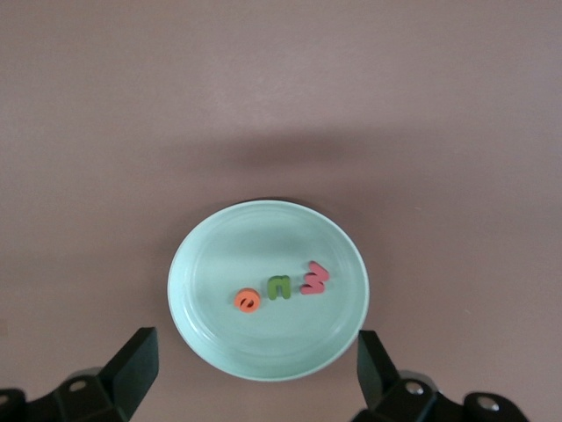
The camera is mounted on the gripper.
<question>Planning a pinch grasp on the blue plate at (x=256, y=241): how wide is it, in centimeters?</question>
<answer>I'd say 19.8 centimeters.</answer>
